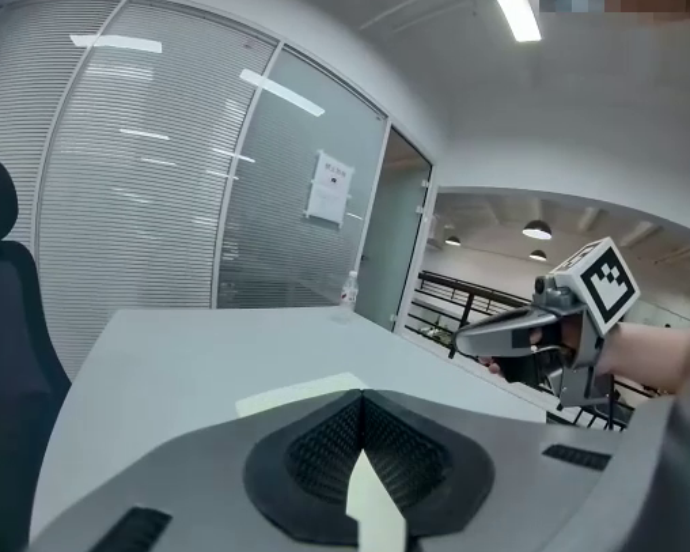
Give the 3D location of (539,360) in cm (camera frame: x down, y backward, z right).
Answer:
(8.7, -15.0, 20.3)

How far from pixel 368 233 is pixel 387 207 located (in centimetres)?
37.0

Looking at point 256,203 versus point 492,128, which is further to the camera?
point 492,128

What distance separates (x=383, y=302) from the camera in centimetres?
239.4

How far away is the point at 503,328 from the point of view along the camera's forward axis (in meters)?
0.155

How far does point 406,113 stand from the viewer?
174.4 cm

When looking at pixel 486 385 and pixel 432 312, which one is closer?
pixel 486 385

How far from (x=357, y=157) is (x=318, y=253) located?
0.848 m

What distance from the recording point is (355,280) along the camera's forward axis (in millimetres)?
837

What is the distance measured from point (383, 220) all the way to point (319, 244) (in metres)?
0.896

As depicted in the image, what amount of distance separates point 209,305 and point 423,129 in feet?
8.475

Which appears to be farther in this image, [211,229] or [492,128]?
[492,128]

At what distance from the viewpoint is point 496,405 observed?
400 millimetres

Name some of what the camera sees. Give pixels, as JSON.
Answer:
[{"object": "sheet", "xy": [300, 394]}]

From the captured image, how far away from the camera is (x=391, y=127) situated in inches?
67.44

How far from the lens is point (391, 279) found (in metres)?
2.351

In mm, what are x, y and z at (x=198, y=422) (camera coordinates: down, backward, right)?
(234, -254, -247)

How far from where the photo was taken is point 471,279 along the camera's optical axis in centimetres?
434.9
